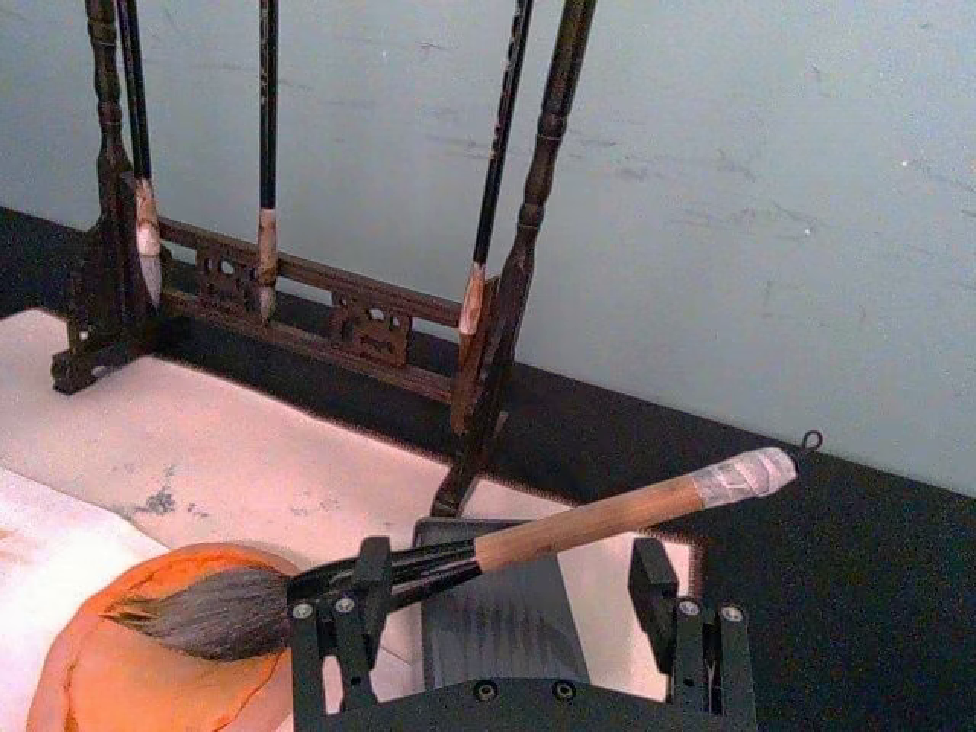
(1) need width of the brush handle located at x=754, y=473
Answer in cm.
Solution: 1.3
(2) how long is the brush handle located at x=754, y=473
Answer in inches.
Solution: 4.5
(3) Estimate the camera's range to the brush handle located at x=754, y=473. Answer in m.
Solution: 0.206
